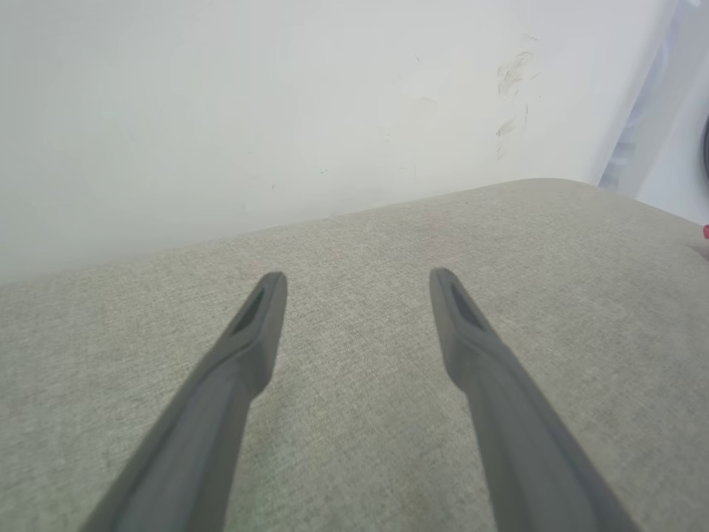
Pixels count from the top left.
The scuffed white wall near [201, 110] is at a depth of 37.2 cm.
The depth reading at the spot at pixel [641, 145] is 85.4 cm.
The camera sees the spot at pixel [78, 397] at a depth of 14.6 cm.
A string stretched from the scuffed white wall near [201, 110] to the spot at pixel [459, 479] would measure 39.1 cm.
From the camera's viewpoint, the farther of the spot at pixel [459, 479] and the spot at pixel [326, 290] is the spot at pixel [326, 290].
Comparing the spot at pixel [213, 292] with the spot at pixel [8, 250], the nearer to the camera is the spot at pixel [213, 292].
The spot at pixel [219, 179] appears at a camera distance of 41.8 cm.
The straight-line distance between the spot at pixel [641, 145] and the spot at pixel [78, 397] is 115.2 cm.
